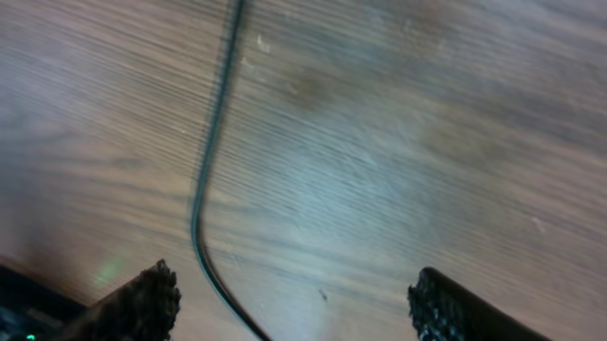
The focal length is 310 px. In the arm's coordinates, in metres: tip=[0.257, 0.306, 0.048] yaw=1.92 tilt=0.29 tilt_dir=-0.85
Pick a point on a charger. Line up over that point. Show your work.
Charger: at (207, 160)
Where the gripper would land: (333, 187)
Gap right in the picture ≈ -0.065 m
Gap up in the picture ≈ 0.003 m
Picture right, in the arm's axes = (cos(yaw), sin(yaw)) = (cos(1.92), sin(1.92)) = (-0.342, 0.940)
Picture up, in the arm's axes = (-sin(yaw), cos(yaw)) = (-0.940, -0.342)
Move = gap right × picture right + gap up × picture up = -0.065 × (-0.342, 0.940) + 0.003 × (-0.940, -0.342) = (0.019, -0.062) m
Target = tip + move = (0.257, 0.306) + (0.019, -0.062) = (0.276, 0.244) m
Length of the move = √(0.019² + (-0.062)²) = 0.065 m
Lined up already (within 0.02 m)? 0.065 ≥ 0.02, so no
